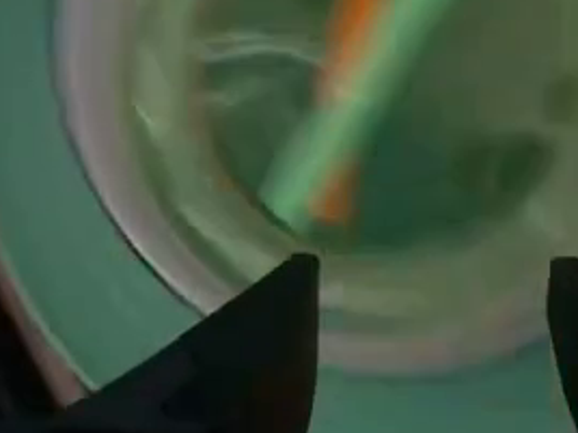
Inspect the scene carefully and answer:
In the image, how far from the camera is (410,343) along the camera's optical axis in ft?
0.636

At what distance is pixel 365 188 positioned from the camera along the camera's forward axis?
203 millimetres

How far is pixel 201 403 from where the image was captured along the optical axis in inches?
2.53

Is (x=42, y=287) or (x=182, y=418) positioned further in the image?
(x=42, y=287)

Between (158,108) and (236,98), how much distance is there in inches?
0.94

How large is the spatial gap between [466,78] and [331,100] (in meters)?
0.040

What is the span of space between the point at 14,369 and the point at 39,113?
0.130 meters

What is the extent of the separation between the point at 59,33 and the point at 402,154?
0.117m

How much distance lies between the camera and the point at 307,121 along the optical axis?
0.682 feet

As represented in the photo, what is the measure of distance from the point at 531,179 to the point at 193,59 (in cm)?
10.4

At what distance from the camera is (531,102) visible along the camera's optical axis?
7.22 inches

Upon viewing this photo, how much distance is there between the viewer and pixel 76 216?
0.819 ft

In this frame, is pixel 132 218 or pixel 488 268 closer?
pixel 488 268

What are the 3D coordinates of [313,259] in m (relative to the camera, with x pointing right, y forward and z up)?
(0.004, 0.107, -0.006)

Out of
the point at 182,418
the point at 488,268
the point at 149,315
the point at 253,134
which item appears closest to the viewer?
the point at 182,418

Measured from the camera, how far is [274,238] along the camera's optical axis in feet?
0.691

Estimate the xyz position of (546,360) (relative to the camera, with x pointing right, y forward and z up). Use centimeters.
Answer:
(7.5, 19.8, -4.2)

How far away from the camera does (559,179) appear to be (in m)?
0.177

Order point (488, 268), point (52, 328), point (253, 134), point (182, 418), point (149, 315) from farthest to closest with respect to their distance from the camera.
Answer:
1. point (52, 328)
2. point (149, 315)
3. point (253, 134)
4. point (488, 268)
5. point (182, 418)

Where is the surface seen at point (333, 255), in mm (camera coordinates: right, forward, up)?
(13, 206, -11)

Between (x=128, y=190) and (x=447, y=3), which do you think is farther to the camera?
(x=128, y=190)

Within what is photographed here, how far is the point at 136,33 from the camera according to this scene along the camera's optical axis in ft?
0.702
